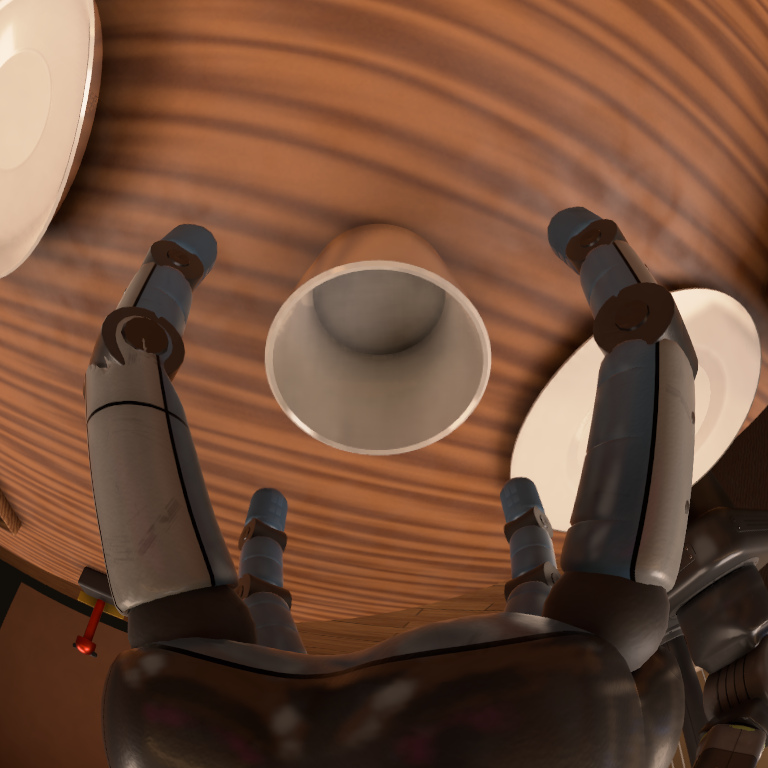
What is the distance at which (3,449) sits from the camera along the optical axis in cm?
29.5

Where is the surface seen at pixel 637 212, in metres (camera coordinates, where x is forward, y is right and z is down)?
(0.177, 0.151, -0.102)

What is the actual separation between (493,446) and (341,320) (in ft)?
0.493

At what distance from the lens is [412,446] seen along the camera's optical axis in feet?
0.525

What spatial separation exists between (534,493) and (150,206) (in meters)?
0.253

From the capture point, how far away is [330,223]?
7.39 inches

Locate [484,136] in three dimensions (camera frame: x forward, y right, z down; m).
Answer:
(0.161, 0.051, -0.125)

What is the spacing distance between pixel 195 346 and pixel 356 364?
110 millimetres

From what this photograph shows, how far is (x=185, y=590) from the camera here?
0.127ft

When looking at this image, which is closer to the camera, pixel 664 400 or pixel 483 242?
pixel 664 400

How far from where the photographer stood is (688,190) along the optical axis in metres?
0.164

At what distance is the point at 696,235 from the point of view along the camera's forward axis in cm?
18.0

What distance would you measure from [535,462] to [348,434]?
171 mm

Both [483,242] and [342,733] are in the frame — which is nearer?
[342,733]

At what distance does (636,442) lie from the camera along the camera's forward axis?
46mm

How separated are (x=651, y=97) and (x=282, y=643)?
11.89 inches

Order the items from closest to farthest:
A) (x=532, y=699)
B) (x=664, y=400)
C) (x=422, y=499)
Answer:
(x=532, y=699) → (x=664, y=400) → (x=422, y=499)

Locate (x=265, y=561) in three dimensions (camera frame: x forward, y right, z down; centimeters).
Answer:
(13.1, -4.5, 6.8)

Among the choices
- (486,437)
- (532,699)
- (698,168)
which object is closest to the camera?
(532,699)

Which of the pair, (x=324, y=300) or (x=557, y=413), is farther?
(x=557, y=413)

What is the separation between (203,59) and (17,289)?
222 millimetres

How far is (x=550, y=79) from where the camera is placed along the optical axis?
140 millimetres

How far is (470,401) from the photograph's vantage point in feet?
0.486
